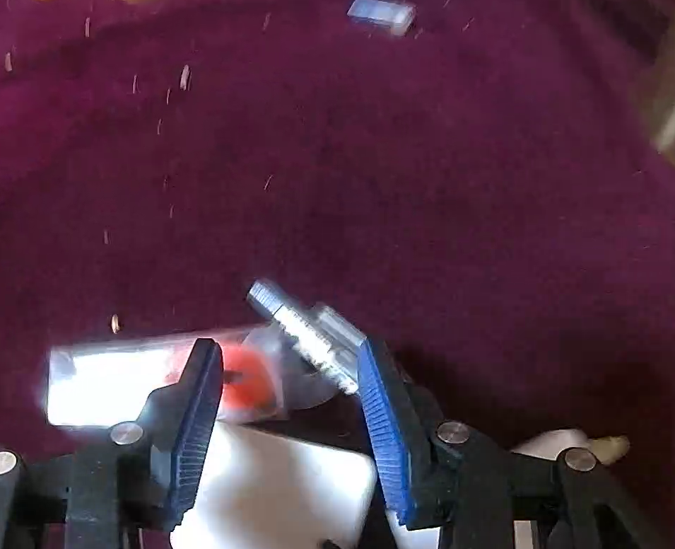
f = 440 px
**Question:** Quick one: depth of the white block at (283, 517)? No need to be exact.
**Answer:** 10 centimetres

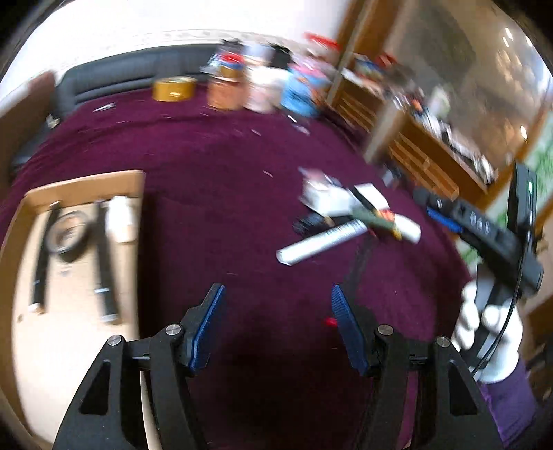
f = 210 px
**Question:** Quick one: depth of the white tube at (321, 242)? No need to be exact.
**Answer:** 23 centimetres

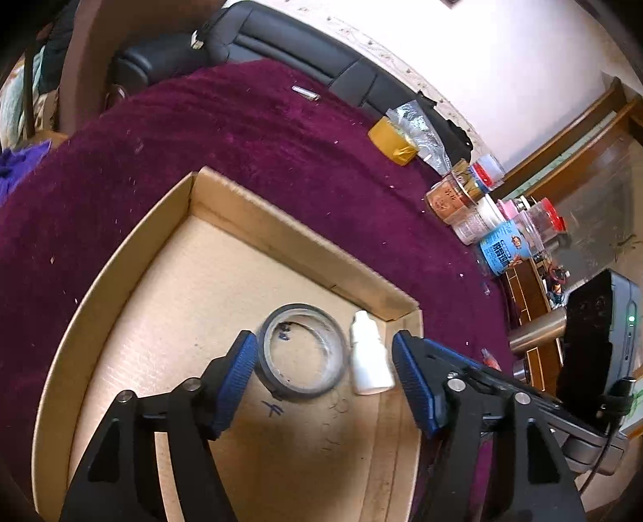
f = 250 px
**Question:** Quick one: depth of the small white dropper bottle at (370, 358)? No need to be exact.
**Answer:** 16 centimetres

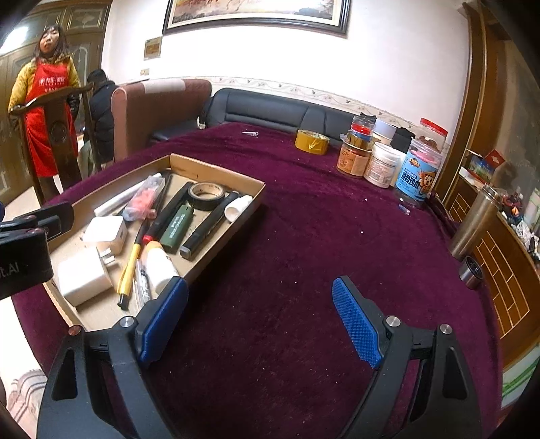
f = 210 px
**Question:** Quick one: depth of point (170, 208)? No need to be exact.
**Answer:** 26 centimetres

